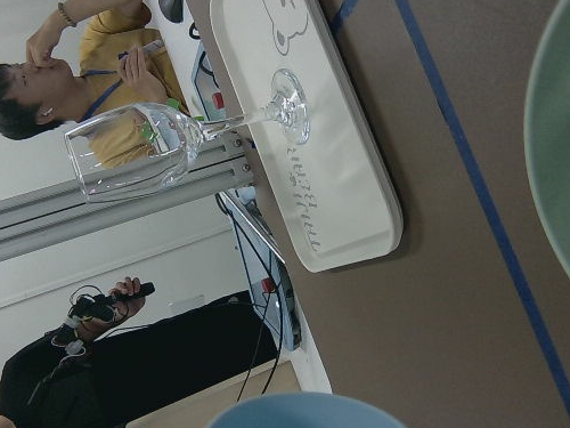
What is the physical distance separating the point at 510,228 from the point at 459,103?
70mm

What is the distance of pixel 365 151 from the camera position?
360 mm

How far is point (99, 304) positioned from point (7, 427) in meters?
0.553

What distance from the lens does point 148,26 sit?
60.02 inches

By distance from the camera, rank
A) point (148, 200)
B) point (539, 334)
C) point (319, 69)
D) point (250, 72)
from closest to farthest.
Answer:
point (539, 334) → point (319, 69) → point (250, 72) → point (148, 200)

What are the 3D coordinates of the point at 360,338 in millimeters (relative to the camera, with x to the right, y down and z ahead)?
(73, 119, 513)

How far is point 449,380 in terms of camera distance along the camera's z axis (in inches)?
15.15

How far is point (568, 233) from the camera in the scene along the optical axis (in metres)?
0.178

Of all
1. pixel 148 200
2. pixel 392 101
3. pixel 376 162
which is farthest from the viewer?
pixel 148 200

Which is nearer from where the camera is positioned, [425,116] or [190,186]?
[425,116]

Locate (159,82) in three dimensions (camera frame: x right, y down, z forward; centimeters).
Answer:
(-32.6, -33.9, 135.9)

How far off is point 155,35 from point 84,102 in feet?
0.927

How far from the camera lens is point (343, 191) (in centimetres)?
43.8

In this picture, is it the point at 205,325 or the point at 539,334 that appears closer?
the point at 539,334

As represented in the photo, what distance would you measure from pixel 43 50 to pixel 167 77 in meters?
0.339

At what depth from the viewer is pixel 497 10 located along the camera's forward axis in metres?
0.239

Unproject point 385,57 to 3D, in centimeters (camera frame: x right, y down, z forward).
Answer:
(6.2, -9.6, 32.8)

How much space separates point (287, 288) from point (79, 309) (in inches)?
19.47

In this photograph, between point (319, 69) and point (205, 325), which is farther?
point (205, 325)

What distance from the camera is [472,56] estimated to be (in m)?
0.263

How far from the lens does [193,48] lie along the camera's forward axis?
113.4 centimetres

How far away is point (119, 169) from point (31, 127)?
3.983ft

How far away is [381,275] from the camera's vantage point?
1.408 ft
